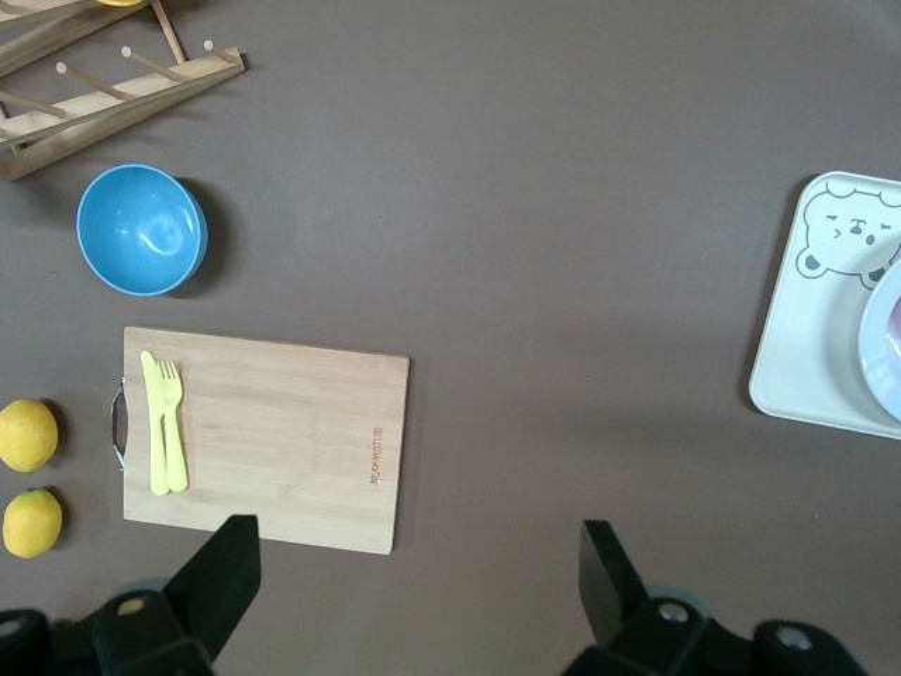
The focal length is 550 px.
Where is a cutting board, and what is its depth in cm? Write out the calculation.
Pixel: (292, 428)
Edges: (128, 425), (400, 456)
Span in pixels = sqrt((400 - 128)^2 + (456 - 425)^2) = 274 px
Physical span ≈ 32.4 cm
Depth = focal length * physical span / span in pixels = 550 * 32.4 / 274 = 65.0 cm
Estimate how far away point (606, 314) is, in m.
0.60
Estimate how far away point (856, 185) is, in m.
0.57
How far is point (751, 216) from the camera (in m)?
0.58
